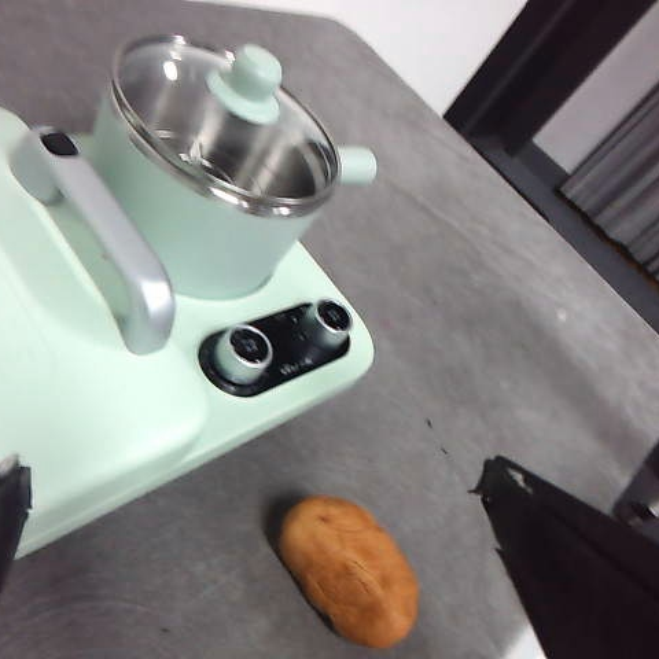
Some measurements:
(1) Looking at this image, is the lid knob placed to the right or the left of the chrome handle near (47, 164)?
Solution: right
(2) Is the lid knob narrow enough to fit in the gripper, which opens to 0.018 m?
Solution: no
